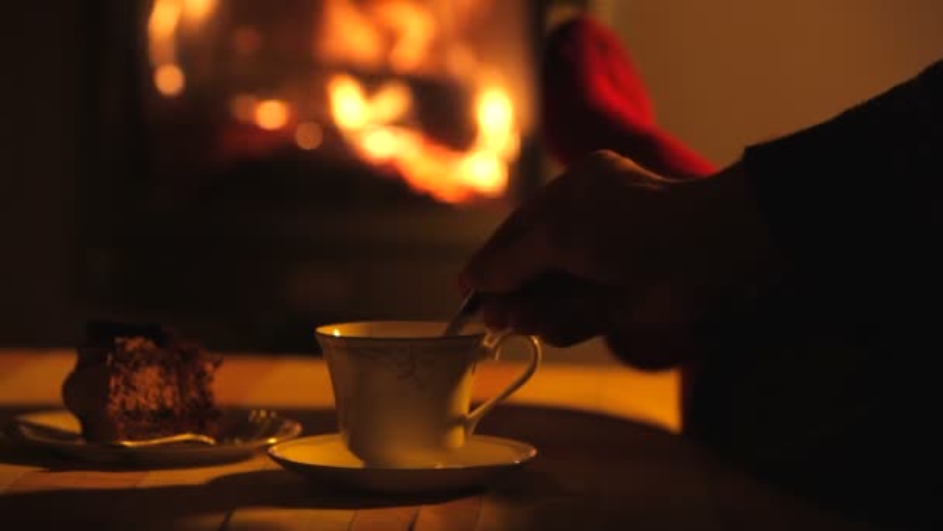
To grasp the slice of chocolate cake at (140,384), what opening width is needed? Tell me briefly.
About 8.3 cm, judging by the image.
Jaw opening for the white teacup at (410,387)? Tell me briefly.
Approximately 7.7 cm.
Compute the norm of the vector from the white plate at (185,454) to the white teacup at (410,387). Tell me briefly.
Looks like 13.8 cm.
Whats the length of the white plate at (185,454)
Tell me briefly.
Maybe 16.5 cm.
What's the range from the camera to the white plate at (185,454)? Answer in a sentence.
It's 109.6 cm away.
